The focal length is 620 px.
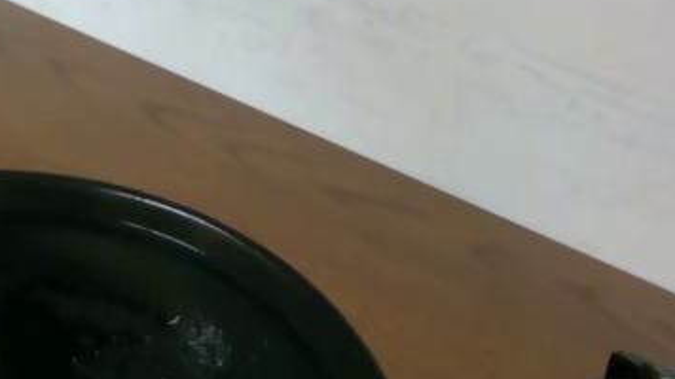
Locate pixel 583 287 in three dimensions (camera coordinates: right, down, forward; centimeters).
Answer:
(21.2, 8.5, 55.8)

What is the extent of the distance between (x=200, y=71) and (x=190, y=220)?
0.306m

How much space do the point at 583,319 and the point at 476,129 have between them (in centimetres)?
19.9

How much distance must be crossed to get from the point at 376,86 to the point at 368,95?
1.2cm

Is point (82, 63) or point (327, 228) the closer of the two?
point (327, 228)

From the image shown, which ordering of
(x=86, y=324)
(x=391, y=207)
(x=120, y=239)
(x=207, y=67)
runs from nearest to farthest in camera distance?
(x=86, y=324), (x=120, y=239), (x=391, y=207), (x=207, y=67)

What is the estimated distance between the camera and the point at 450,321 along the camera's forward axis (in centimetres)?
44.2

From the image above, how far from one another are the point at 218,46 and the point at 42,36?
19.4 centimetres

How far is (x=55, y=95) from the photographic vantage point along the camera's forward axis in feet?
1.749

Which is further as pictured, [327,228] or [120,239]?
[327,228]

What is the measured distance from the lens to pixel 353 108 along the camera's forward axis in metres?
0.632

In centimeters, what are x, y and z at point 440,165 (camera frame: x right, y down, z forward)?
(10.1, -2.4, 62.9)

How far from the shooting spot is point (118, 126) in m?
0.524

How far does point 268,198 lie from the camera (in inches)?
19.86

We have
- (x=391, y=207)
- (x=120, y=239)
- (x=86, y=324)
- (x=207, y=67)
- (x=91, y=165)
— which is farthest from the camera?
(x=207, y=67)

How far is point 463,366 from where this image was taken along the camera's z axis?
0.403 metres

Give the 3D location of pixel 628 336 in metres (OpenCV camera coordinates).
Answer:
(0.229, 0.116, 0.510)

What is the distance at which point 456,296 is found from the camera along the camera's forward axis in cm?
47.2

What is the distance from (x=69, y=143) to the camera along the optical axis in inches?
18.57

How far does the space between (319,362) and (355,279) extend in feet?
0.349

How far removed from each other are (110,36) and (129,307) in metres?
0.441

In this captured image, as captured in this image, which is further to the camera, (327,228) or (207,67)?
(207,67)

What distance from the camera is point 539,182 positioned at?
2.001 feet
